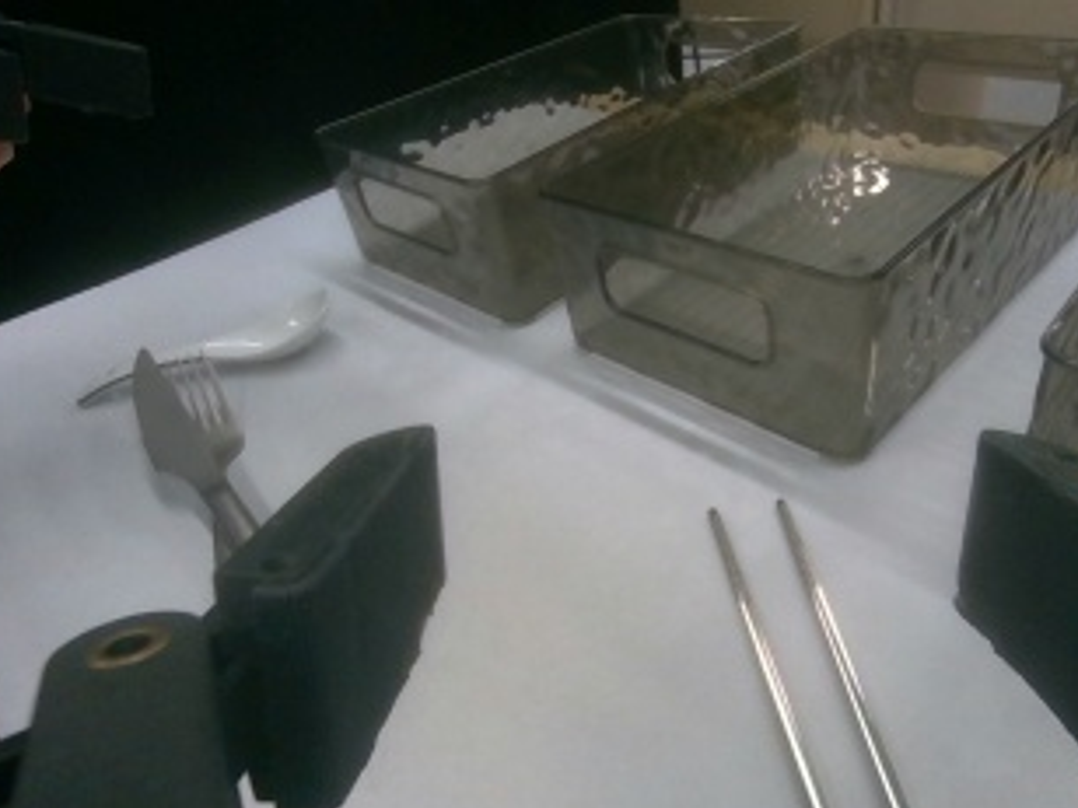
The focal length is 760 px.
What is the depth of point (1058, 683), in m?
0.080
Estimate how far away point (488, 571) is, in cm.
25.8
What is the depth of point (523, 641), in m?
0.234
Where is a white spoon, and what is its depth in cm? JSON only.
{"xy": [271, 341], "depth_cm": 38.9}
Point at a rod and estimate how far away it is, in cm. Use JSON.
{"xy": [887, 778], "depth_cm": 18.8}
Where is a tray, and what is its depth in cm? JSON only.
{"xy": [810, 232], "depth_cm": 40.9}
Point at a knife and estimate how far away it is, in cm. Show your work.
Position in the image: (176, 445)
Edges: (161, 470), (207, 439)
Span in the image = √((207 - 161)² + (470 - 439)²) = 55 px
Physical span ≈ 2.3 cm
Distance = focal length · physical span / span in the image = 760 · 2.3 / 55 = 31.8 cm
